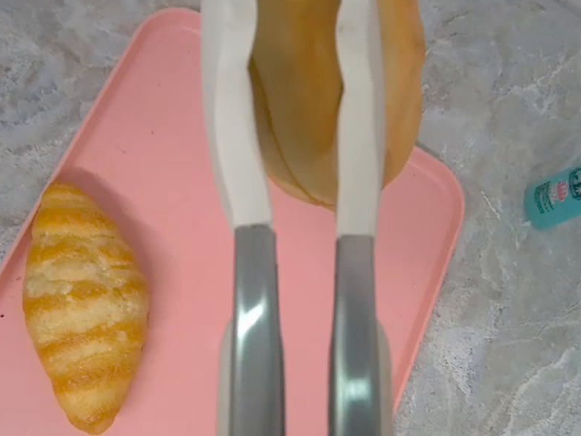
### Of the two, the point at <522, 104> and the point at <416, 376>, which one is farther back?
The point at <522, 104>.

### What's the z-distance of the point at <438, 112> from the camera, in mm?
416 millimeters.

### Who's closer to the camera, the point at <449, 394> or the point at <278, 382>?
The point at <278, 382>.

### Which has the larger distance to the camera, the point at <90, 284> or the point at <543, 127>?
The point at <543, 127>.

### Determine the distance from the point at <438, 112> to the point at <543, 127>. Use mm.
102 millimeters.

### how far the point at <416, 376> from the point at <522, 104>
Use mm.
242 millimeters.

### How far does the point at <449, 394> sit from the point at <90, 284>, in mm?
263 millimeters.

